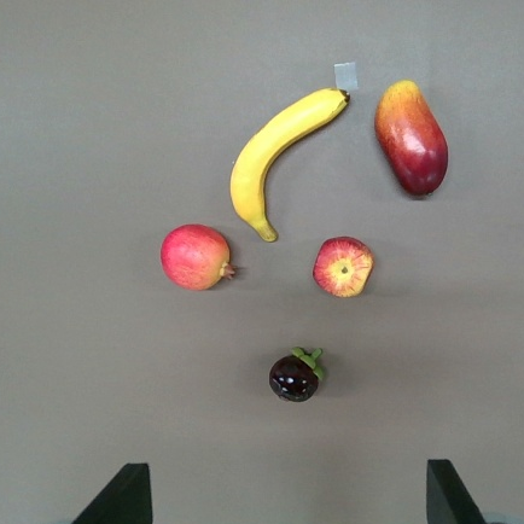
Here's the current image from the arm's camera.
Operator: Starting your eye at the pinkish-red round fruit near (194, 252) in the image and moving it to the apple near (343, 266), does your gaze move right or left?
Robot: right
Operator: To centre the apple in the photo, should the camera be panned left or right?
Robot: right
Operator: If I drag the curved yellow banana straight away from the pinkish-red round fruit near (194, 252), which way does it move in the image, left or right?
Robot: right
